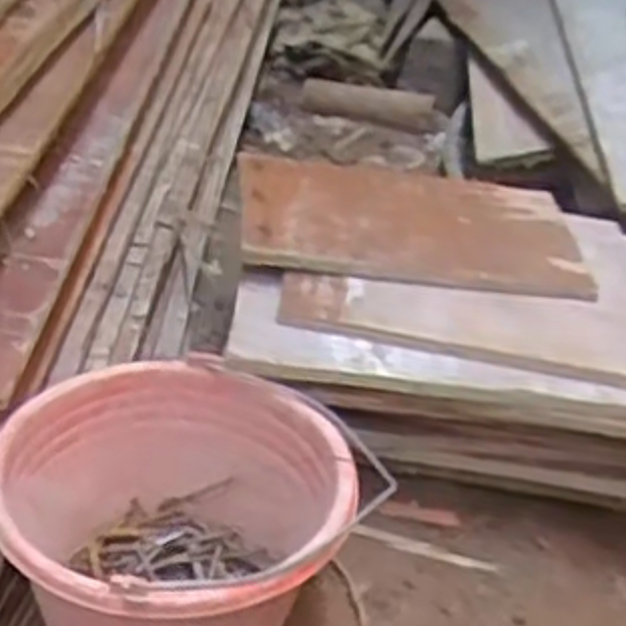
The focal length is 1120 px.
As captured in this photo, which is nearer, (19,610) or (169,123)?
(19,610)

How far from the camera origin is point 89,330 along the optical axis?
0.988 meters

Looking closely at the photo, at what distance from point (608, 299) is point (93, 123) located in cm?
51.8

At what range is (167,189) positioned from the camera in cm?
124.3

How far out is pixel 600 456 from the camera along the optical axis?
96.3 cm

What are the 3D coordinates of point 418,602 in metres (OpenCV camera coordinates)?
(0.085, 0.237, 0.922)

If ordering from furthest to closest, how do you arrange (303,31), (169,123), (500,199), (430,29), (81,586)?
1. (303,31)
2. (430,29)
3. (169,123)
4. (500,199)
5. (81,586)

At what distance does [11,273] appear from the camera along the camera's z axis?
89.6 centimetres

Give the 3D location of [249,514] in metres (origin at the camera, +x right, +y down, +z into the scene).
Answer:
(-0.050, 0.158, 0.878)

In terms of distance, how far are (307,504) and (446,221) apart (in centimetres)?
35.3

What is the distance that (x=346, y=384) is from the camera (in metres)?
0.895

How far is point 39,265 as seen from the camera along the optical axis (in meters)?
0.909

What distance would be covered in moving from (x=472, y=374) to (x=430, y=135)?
908 millimetres

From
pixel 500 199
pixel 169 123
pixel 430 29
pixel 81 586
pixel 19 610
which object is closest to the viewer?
pixel 81 586

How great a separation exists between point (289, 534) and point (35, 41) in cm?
47.5

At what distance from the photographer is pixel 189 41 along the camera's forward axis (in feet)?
4.646

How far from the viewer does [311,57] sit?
2.108 metres

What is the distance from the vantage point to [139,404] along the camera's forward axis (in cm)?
87.7

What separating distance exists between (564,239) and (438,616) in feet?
1.240

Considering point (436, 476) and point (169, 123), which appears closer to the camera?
point (436, 476)

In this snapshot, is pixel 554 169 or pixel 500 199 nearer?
pixel 500 199

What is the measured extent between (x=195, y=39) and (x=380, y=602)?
2.706ft

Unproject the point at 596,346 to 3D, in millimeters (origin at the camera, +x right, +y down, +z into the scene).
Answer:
(237, 28, 951)
